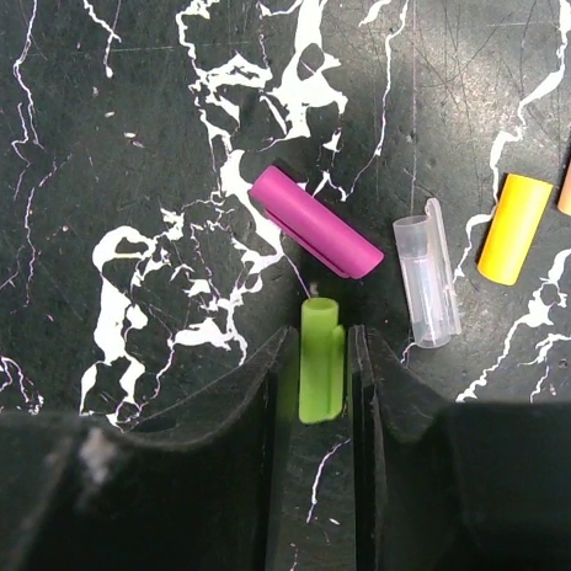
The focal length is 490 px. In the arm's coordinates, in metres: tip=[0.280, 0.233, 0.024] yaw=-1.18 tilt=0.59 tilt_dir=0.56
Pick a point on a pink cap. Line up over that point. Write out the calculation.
Pink cap: at (294, 211)
Where the gripper would land: (322, 334)
Offset right in the picture ≈ -0.008 m
Offset up in the picture ≈ 0.038 m
Picture right, in the arm's axes = (cos(yaw), sin(yaw)) = (cos(-1.18), sin(-1.18)) = (0.381, -0.925)
Picture up, in the arm's axes = (-sin(yaw), cos(yaw)) = (0.925, 0.381)
Move = offset right × picture right + offset up × picture up = -0.008 × (0.381, -0.925) + 0.038 × (0.925, 0.381) = (0.032, 0.022) m
New position = tip + move = (0.280, 0.233) + (0.032, 0.022) = (0.312, 0.255) m
Length of the move = √(0.032² + 0.022²) = 0.039 m
Lined up before moving (within 0.02 m)? 0.039 ≥ 0.02, so no
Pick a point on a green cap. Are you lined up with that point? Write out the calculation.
Green cap: at (321, 356)
Where the gripper would land: (322, 334)
Offset right in the picture ≈ 0.000 m
Offset up in the picture ≈ -0.005 m
Picture right, in the arm's axes = (cos(yaw), sin(yaw)) = (cos(-1.18), sin(-1.18)) = (0.381, -0.925)
Picture up, in the arm's axes = (-sin(yaw), cos(yaw)) = (0.925, 0.381)
Move = offset right × picture right + offset up × picture up = 0.000 × (0.381, -0.925) + (-0.005) × (0.925, 0.381) = (-0.005, -0.002) m
New position = tip + move = (0.280, 0.233) + (-0.005, -0.002) = (0.275, 0.231) m
Length of the move = √((-0.005)² + (-0.002)²) = 0.005 m
Lined up (within 0.02 m)? 0.005 < 0.02, so yes
